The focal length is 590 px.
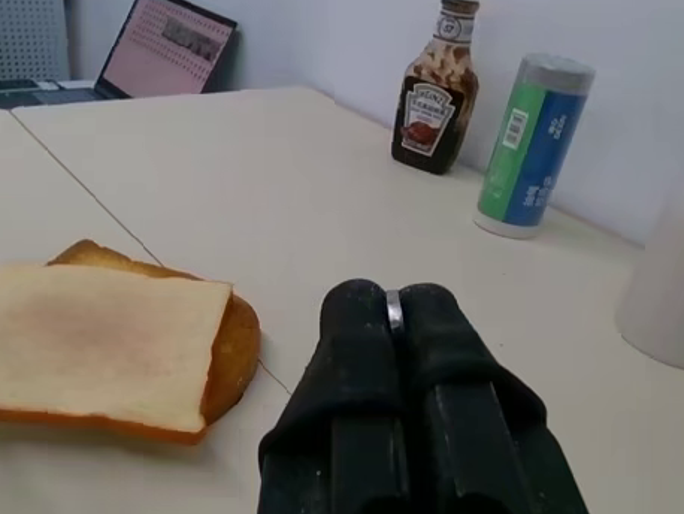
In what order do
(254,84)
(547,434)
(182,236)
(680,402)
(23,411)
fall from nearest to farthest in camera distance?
(547,434) < (23,411) < (680,402) < (182,236) < (254,84)

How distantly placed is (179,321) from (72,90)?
0.97m

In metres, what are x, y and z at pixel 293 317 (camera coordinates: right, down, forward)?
(-0.030, 0.038, 0.363)

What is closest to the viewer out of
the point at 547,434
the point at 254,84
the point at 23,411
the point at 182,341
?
the point at 547,434

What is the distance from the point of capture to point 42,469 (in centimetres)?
24.2

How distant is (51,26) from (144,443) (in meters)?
1.36

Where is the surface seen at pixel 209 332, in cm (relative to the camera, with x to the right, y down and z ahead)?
(-6.6, 3.8, 29.0)

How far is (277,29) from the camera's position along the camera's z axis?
33.50 inches

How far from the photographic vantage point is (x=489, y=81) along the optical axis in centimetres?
62.7

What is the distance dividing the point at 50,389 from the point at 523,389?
229 millimetres

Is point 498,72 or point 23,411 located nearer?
point 23,411

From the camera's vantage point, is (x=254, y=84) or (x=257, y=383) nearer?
(x=257, y=383)

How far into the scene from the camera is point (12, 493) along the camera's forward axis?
0.754 feet

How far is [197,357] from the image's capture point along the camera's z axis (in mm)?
273

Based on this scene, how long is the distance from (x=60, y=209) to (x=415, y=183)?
12.90 inches

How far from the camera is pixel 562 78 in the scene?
1.491 ft

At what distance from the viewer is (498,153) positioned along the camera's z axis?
500 mm

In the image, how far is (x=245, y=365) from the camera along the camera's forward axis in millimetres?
300

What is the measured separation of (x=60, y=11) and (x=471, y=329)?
1.53 meters

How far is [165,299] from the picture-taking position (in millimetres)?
307

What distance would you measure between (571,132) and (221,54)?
2.022 ft

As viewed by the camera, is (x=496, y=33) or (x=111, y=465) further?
(x=496, y=33)

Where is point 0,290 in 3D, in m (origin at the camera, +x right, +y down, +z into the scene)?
(-0.170, 0.017, 0.287)
